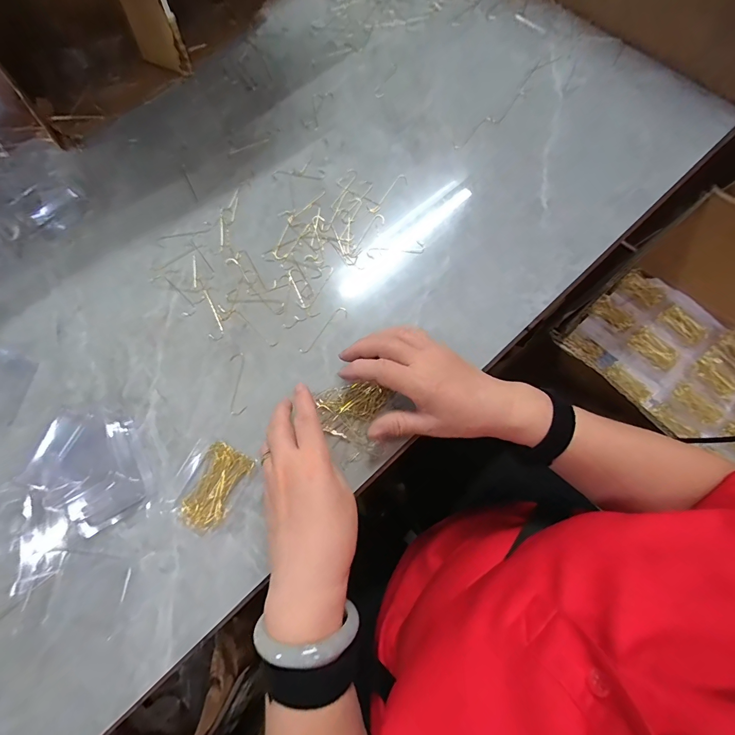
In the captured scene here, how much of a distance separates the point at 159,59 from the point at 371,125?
0.294m

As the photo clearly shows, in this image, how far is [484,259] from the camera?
39.7 cm

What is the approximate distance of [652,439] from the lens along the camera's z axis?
31.5 centimetres

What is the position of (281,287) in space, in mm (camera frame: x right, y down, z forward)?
(-92, -86, 399)

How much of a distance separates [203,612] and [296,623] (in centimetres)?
13.3

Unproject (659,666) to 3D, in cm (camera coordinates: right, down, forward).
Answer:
(13.7, 14.0, 17.3)

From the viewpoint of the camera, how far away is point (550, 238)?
40.7 centimetres

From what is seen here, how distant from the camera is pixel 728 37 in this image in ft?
1.483

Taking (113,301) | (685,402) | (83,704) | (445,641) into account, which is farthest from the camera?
(685,402)

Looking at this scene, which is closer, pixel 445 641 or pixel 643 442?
pixel 445 641

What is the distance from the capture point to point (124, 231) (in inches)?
17.02

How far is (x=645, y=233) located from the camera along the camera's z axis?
664 mm

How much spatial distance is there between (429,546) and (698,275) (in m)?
0.586

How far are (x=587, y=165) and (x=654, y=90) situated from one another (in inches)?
4.83

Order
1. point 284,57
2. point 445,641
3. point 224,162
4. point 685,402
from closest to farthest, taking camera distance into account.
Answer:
point 445,641, point 224,162, point 284,57, point 685,402

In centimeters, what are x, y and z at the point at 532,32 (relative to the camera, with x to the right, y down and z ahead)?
(23.6, -47.8, 52.8)

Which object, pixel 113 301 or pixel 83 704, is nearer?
pixel 83 704

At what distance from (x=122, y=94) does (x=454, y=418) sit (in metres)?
0.606

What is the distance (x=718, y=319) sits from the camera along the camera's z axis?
2.065 ft

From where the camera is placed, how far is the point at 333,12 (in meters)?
0.535

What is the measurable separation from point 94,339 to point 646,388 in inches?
29.61

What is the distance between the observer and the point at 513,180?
16.85 inches

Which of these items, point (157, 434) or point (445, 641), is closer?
point (445, 641)
